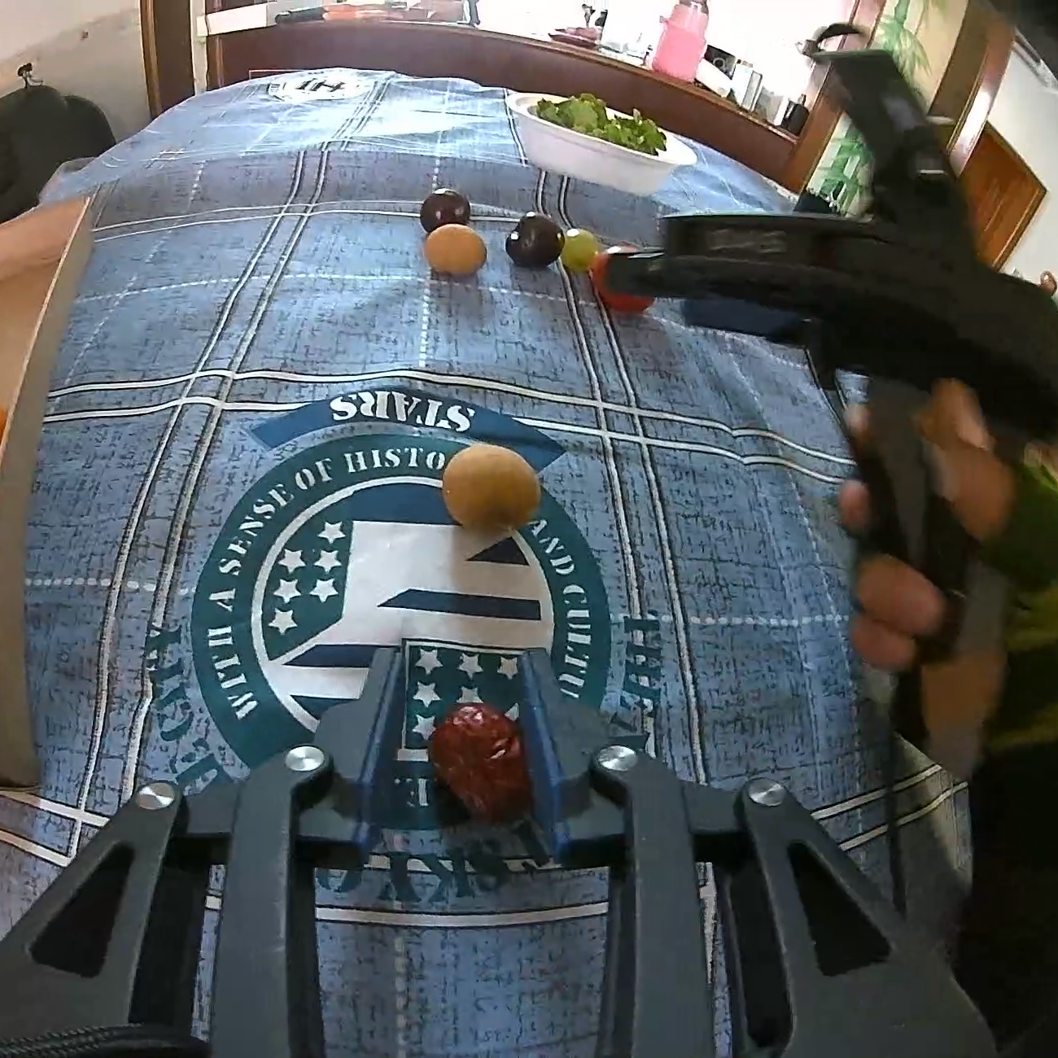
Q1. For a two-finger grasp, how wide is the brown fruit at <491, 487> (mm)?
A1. That'd be about 28mm.

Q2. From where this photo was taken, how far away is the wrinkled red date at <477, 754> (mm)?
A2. Looks like 106mm.

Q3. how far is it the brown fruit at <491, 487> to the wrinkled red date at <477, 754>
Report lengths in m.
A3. 0.070m or so.

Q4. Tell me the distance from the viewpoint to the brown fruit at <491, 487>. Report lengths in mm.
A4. Close to 137mm.

